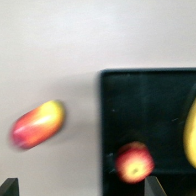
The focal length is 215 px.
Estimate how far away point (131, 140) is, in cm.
44.7
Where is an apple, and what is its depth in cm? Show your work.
Location: (134, 161)
Opposite edges: (124, 145), (142, 181)
Apparent size = sqrt((142 - 124)**2 + (181 - 145)**2) = 40 px
Physical size ~ 7.4 cm
Distance from the camera = focal length * physical size / apparent size = 215 * 7.4 / 40 = 39.8 cm
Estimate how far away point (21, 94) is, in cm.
43.7
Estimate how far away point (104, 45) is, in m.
0.40
